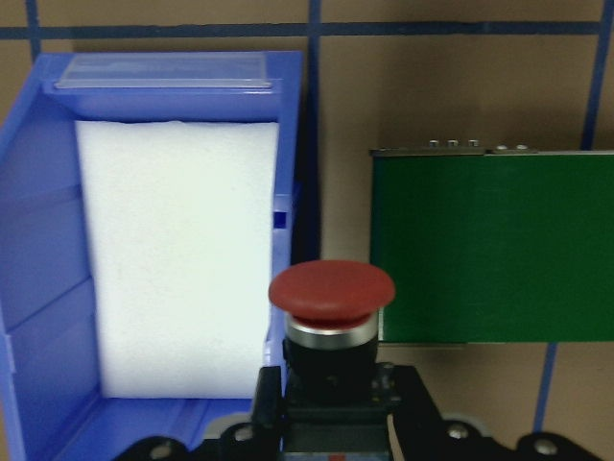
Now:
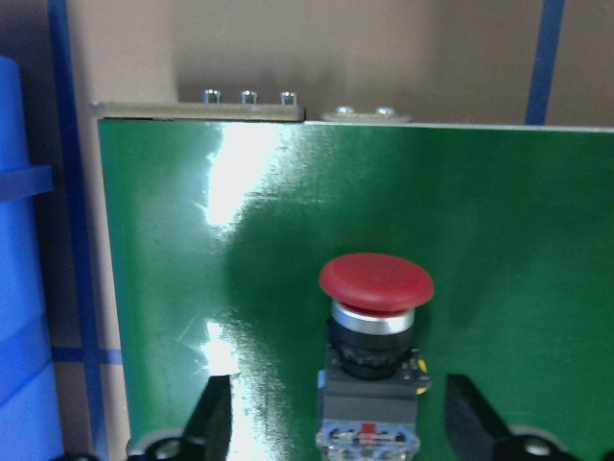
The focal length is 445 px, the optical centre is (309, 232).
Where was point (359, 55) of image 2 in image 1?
[487, 112]
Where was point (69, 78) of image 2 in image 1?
[316, 131]
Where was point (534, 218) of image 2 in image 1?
[600, 199]
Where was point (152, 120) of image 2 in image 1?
[408, 158]
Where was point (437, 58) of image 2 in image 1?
[532, 112]
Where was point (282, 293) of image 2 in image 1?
[468, 244]
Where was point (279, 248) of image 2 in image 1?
[468, 220]
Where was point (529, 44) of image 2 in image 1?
[584, 103]
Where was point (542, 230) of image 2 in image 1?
[604, 204]
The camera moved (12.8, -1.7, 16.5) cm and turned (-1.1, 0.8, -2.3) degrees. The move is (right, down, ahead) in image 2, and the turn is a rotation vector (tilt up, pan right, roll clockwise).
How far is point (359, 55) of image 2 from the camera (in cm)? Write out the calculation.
Same point in image 1: (487, 112)
Lens distortion: small
With the camera's turn undone = (487, 112) rotated by (1.1, -0.8, 2.3) degrees = (486, 111)
Disparity in x = 486 - 359 = 127 px
Pixels from centre = 486 - 309 = 177 px
Depth = (focal length · move right - pixels from centre · move ahead) / disparity = (445 · 12.8 - 177 · 16.5) / 127 = (5696 - 2920.5) / 127 = 2775.5 / 127 = 21.9 cm
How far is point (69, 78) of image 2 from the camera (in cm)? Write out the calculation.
Same point in image 1: (316, 131)
Lens distortion: small
With the camera's turn undone = (316, 131) rotated by (1.1, -0.8, 2.3) degrees = (314, 122)
Disparity in x = 314 - 69 = 245 px
Pixels from centre = 314 - 309 = 5 px
Depth = (focal length · move right - pixels from centre · move ahead) / disparity = (445 · 12.8 - 5 · 16.5) / 245 = (5696 - 82.5) / 245 = 5613.5 / 245 = 22.9 cm
